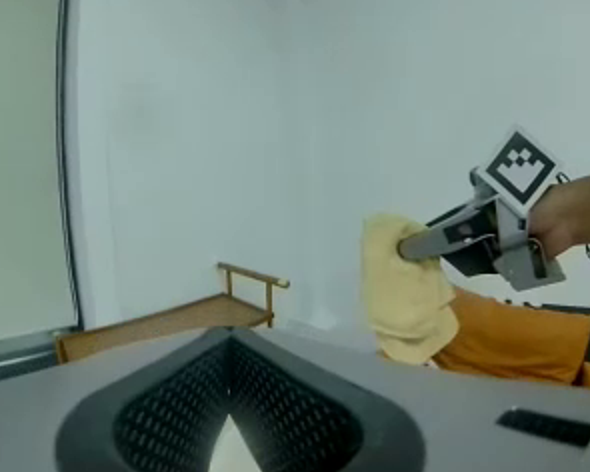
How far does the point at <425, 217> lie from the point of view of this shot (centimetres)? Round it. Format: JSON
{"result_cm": 128}
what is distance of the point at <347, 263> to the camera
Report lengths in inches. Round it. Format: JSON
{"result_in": 60}
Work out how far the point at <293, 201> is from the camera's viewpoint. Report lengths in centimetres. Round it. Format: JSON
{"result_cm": 161}
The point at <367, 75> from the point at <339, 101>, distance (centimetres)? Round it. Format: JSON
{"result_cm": 18}
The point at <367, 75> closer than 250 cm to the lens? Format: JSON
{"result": true}
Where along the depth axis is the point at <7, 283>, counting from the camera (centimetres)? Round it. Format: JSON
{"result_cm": 76}
